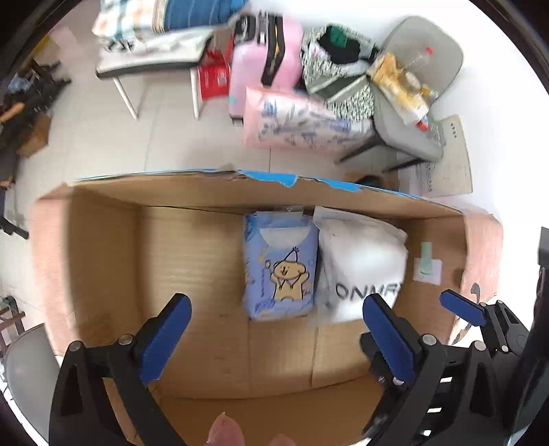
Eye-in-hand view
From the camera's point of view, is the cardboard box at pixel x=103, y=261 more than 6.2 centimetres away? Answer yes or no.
Yes

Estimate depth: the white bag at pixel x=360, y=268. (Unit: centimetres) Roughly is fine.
17 centimetres

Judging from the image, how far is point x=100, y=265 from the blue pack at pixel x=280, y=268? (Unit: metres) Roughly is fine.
0.15 metres

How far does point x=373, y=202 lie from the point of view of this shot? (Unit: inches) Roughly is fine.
6 inches

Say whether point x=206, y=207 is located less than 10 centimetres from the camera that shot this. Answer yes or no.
No

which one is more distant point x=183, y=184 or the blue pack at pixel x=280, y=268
The blue pack at pixel x=280, y=268

